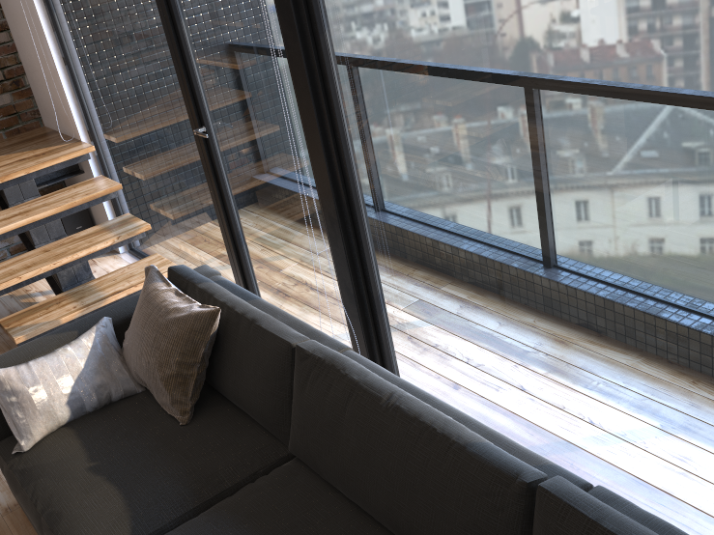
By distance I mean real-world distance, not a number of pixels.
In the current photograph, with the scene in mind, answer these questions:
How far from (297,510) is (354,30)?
4.62ft

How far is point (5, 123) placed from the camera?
549 centimetres

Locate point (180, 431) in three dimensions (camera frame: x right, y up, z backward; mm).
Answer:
(-578, -536, -2838)

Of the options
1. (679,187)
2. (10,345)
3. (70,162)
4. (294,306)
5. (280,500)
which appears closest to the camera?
(679,187)

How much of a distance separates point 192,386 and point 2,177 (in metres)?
2.43

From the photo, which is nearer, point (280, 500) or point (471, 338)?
point (280, 500)

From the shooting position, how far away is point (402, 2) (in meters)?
2.34

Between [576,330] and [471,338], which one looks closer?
[576,330]

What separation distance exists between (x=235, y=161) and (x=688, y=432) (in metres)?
2.22

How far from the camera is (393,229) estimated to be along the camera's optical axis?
2.85 meters

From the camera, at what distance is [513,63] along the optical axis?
2.09 m

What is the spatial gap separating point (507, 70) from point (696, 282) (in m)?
0.69

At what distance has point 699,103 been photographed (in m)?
1.71

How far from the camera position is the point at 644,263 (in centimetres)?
201

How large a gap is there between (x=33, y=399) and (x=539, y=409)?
1.67 meters

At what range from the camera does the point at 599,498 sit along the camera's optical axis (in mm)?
1887

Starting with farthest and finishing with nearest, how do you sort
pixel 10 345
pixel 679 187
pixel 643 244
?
1. pixel 10 345
2. pixel 643 244
3. pixel 679 187

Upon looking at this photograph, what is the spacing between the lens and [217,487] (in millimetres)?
2581

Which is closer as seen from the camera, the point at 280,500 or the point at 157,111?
the point at 280,500

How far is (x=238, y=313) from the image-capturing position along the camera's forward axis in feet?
9.31

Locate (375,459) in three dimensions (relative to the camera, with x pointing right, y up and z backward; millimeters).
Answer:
(48, -494, -2211)

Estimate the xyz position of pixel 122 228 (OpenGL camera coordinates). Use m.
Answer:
(-1.27, 0.21, -4.70)

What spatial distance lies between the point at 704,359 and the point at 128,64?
3.15m
